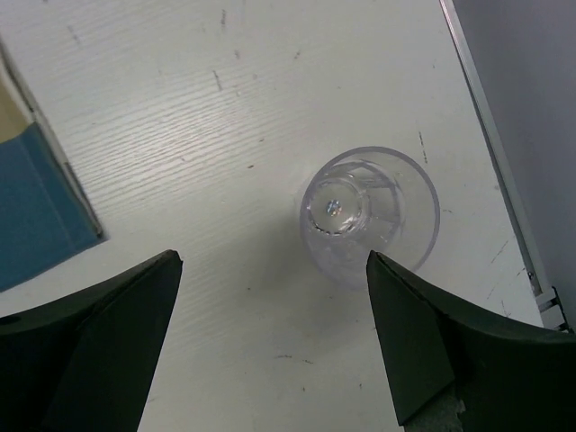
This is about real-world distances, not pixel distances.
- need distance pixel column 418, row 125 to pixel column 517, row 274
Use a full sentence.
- Pixel column 418, row 125 and pixel column 517, row 274 are 167 mm apart.
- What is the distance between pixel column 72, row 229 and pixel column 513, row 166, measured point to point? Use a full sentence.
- The distance of pixel column 72, row 229 from pixel column 513, row 166 is about 387 mm.
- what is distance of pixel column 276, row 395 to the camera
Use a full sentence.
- Measured from the camera, pixel column 276, row 395 is 304 mm away.
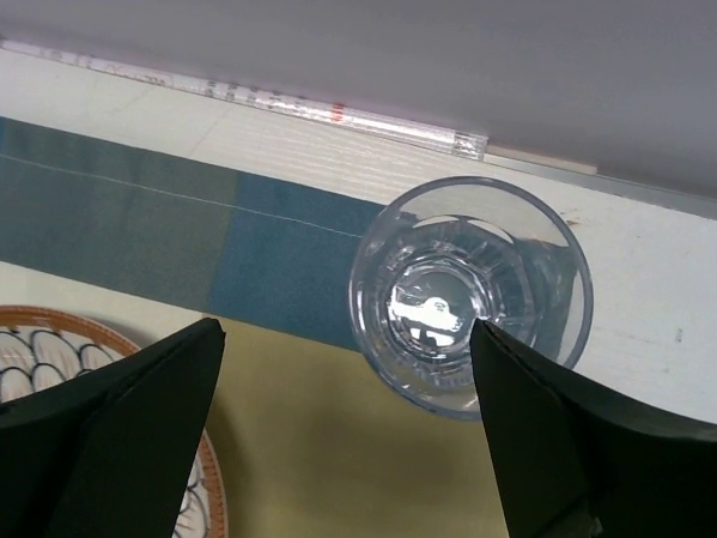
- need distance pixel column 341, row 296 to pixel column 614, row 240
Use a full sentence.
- Pixel column 341, row 296 and pixel column 614, row 240 are 149 mm apart.
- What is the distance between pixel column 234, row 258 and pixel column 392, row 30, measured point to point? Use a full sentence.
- The distance of pixel column 234, row 258 from pixel column 392, row 30 is about 135 mm.
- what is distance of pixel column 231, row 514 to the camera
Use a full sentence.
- Measured from the camera, pixel column 231, row 514 is 229 mm away.
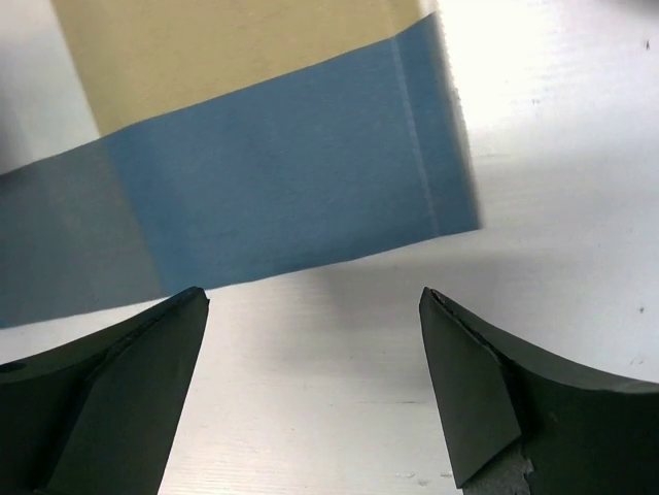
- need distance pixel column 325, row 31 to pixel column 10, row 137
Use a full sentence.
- Pixel column 325, row 31 and pixel column 10, row 137 are 203 mm apart.
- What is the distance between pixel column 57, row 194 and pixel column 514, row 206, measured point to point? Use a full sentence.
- The distance of pixel column 57, row 194 from pixel column 514, row 206 is about 260 mm.
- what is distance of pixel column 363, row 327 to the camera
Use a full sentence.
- Measured from the camera, pixel column 363, row 327 is 223 mm away.
